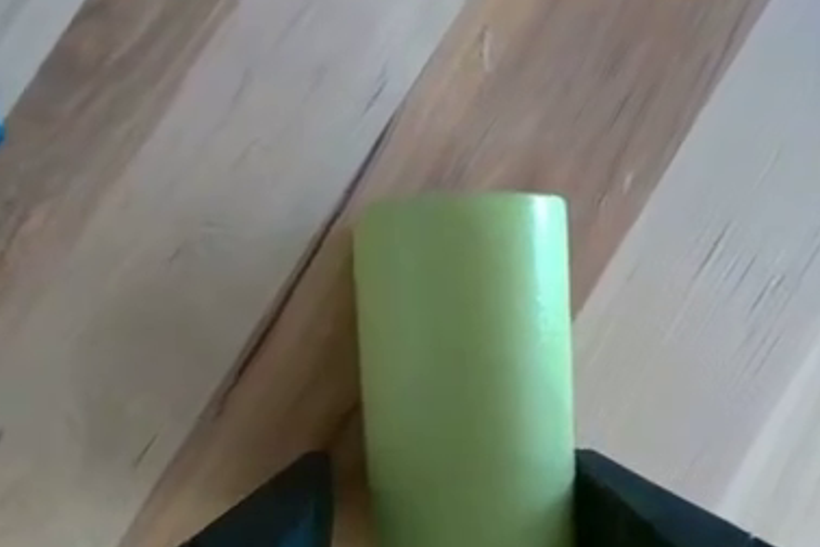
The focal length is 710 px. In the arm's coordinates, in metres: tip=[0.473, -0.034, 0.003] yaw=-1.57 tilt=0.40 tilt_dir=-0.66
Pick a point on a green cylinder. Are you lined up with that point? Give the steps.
Green cylinder: at (460, 257)
Spot straight below the gripper: (458, 478)
Error right in the picture ≈ -0.007 m
Error up in the picture ≈ 0.032 m
Picture right, in the arm's axes = (cos(yaw), sin(yaw)) = (cos(-1.57), sin(-1.57)) = (0.001, -1.000)
Picture up, in the arm's axes = (-sin(yaw), cos(yaw)) = (1.000, 0.001)
Move = error right · picture right + error up · picture up = -0.007 · (0.001, -1.000) + 0.032 · (1.000, 0.001) = (0.032, 0.007) m
New position = tip + move = (0.473, -0.034) + (0.032, 0.007) = (0.505, -0.027) m
Distance to move = √(0.032² + 0.007²) = 0.033 m
Lined up (within 0.02 m)? 0.033 ≥ 0.02, so no
